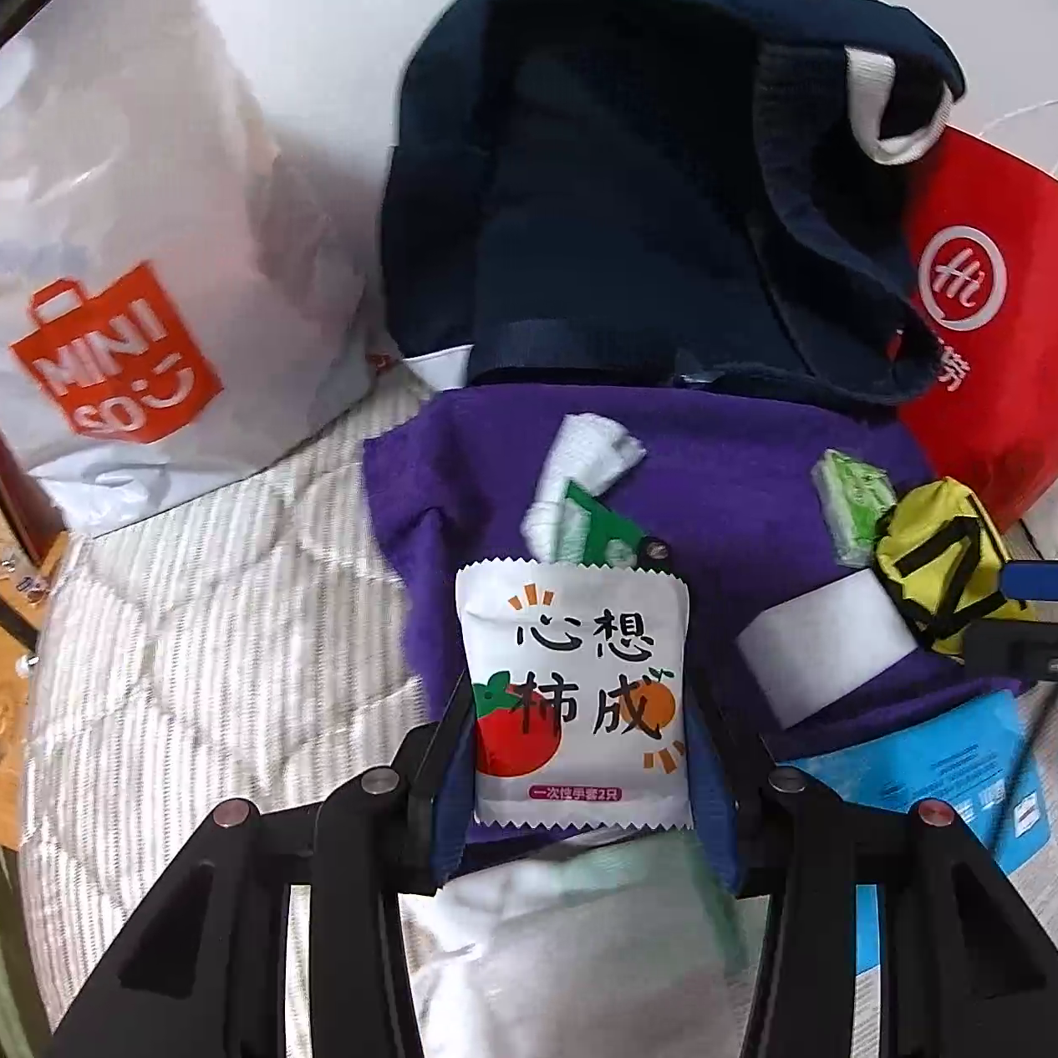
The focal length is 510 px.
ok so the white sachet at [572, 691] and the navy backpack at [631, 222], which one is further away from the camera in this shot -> The navy backpack.
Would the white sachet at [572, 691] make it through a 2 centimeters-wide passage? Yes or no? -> No.
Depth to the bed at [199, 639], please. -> 19.5 centimeters.
